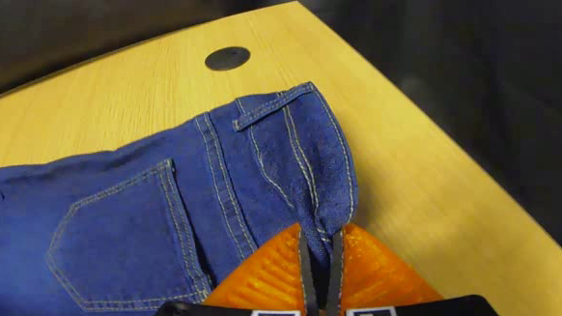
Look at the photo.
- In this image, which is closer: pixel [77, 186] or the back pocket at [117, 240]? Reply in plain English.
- Between pixel [77, 186] and the back pocket at [117, 240], the one that comes first in depth is the back pocket at [117, 240].
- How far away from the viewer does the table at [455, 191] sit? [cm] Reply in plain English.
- From where the picture was taken, the table at [455, 191] is about 20.7 cm away.
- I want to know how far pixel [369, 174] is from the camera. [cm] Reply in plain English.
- Along the camera's viewing axis, pixel [369, 174] is 23.5 cm out.
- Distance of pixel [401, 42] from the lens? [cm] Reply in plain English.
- From the lens, pixel [401, 42] is about 63.0 cm away.
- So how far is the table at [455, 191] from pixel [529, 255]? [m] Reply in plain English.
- Taking depth into account, the table at [455, 191] and pixel [529, 255] are 0.086 m apart.
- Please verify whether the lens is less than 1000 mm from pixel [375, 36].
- Yes.
